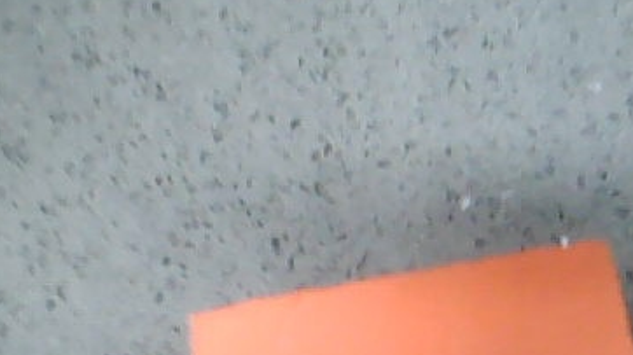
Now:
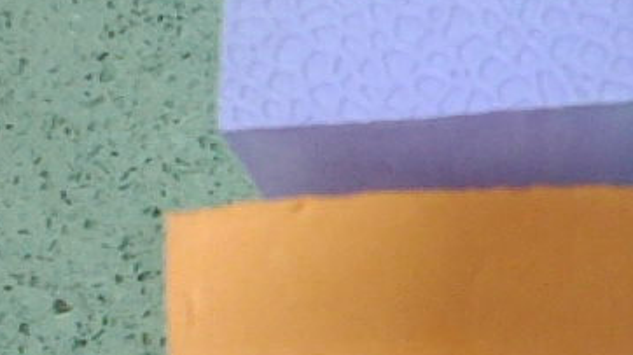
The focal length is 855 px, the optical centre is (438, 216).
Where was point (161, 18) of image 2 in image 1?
out of view
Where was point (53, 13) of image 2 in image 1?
out of view
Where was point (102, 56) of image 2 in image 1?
out of view
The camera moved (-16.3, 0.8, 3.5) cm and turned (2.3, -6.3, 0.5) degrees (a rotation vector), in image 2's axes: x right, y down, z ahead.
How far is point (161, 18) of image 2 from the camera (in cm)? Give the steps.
Same point in image 1: out of view, so can't triangulate
Estimated depth ≈ 19.1 cm
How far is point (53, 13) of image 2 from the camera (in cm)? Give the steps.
Same point in image 1: out of view, so can't triangulate
Estimated depth ≈ 19.4 cm
